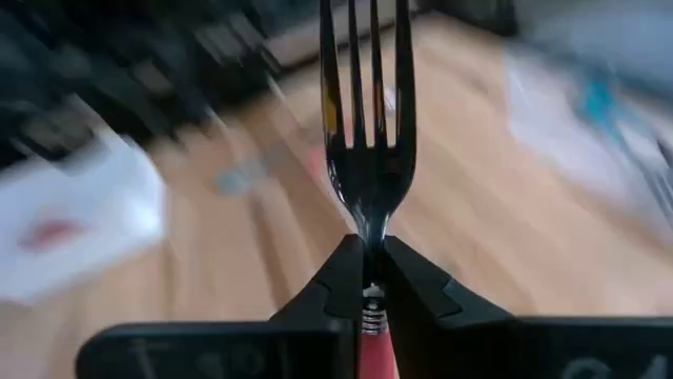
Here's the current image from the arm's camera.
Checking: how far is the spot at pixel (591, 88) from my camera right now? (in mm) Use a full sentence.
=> Looking through the camera, the spot at pixel (591, 88) is about 362 mm away.
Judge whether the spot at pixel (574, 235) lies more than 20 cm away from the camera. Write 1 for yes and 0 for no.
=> 1
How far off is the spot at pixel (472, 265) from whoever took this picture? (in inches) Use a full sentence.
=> The z-distance from the camera to the spot at pixel (472, 265) is 10.5 in.
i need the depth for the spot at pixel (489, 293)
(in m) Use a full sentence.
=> The depth of the spot at pixel (489, 293) is 0.249 m.
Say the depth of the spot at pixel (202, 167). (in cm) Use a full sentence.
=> In this image, the depth of the spot at pixel (202, 167) is roughly 46.3 cm.
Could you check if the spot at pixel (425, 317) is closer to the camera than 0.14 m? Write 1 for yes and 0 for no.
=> 1
